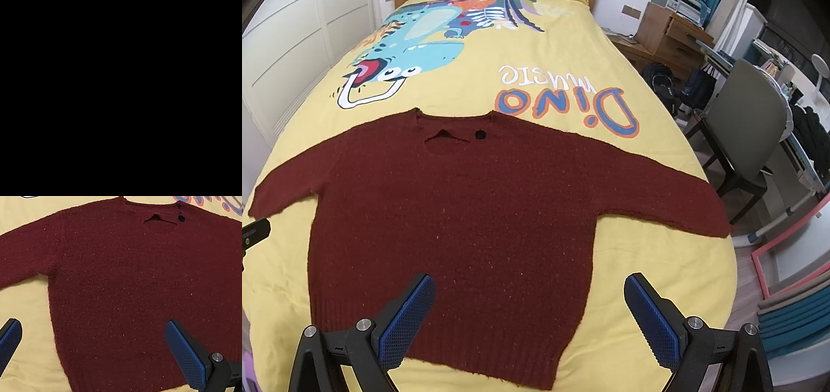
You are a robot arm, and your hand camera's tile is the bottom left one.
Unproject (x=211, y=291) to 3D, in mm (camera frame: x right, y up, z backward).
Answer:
(188, 0, -316)

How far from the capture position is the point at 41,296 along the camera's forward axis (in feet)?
0.953

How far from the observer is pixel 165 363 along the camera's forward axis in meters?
0.268

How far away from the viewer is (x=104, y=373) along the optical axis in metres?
0.257

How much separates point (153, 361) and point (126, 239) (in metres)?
0.239

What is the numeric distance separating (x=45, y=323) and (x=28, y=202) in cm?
35.5

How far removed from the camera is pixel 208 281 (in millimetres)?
324

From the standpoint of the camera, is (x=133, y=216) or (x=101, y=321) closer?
(x=101, y=321)

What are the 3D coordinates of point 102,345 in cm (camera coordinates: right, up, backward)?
(-2.8, -8.5, -27.0)

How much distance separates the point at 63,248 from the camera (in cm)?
31.5

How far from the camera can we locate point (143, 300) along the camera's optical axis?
29.8 cm

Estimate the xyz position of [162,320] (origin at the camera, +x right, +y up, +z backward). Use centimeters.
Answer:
(7.3, -4.7, -28.9)

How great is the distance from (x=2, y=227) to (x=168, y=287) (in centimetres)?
42.7

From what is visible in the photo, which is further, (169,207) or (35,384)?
(169,207)

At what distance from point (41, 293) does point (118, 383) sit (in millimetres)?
214

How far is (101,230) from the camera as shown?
338 mm

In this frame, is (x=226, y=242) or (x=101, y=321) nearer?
(x=101, y=321)

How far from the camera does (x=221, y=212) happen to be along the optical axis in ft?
1.590

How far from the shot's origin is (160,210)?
0.374 meters

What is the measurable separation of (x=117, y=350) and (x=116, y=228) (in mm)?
247

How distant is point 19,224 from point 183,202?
44.1 centimetres
